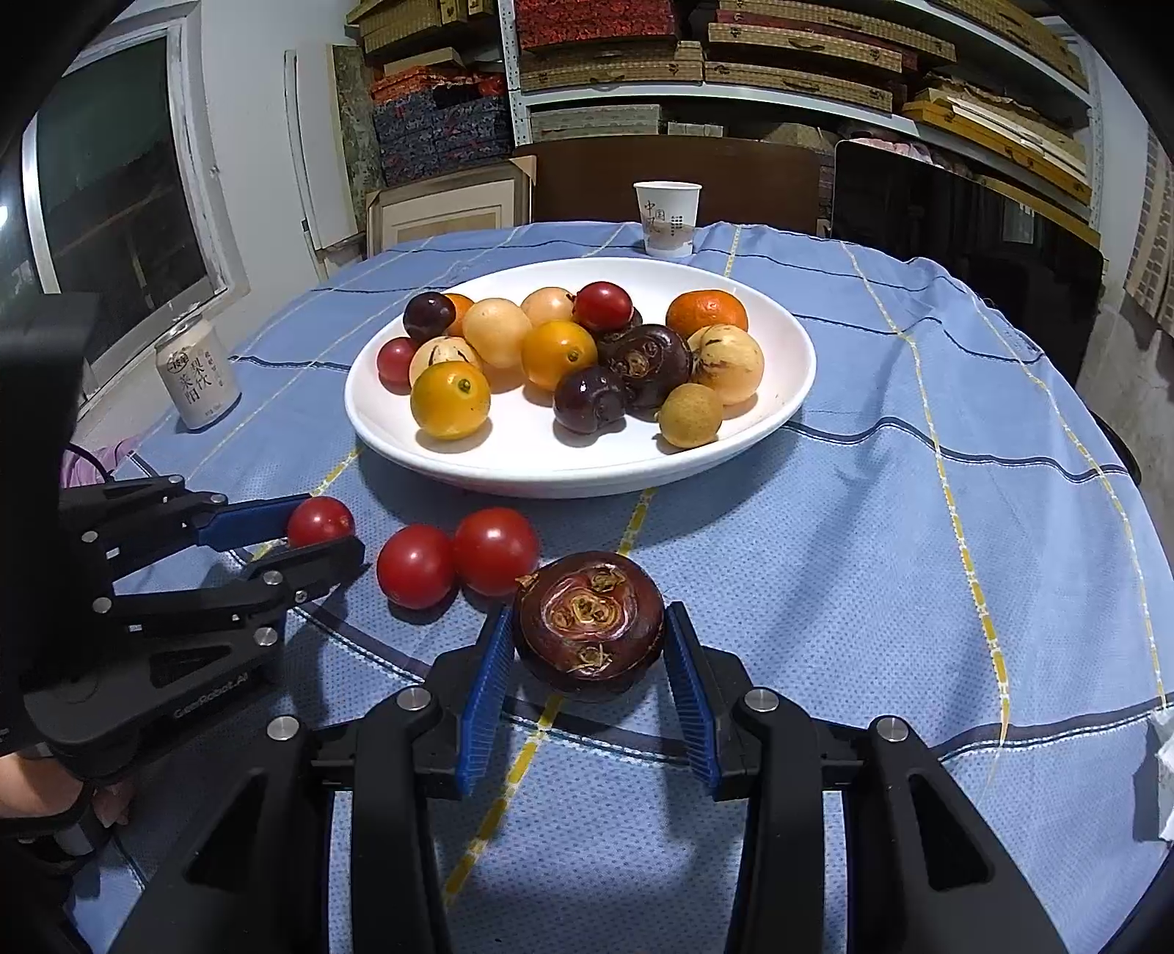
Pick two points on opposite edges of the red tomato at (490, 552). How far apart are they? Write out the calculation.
Actual size ≈ 3.0 cm
Endpoints: (464, 579), (525, 518)
Apparent size = √((525 − 464)² + (579 − 518)²) = 86 px
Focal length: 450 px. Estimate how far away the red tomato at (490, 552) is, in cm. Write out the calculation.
Depth = focal length × actual size / apparent size = 450 × 3.0 / 86 = 15.7 cm
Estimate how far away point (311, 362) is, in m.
0.332
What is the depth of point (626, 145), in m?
0.996
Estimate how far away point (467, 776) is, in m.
0.063
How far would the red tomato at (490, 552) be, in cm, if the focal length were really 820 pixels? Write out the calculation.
Depth = focal length × actual size / apparent size = 820 × 3.0 / 86 = 28.6 cm
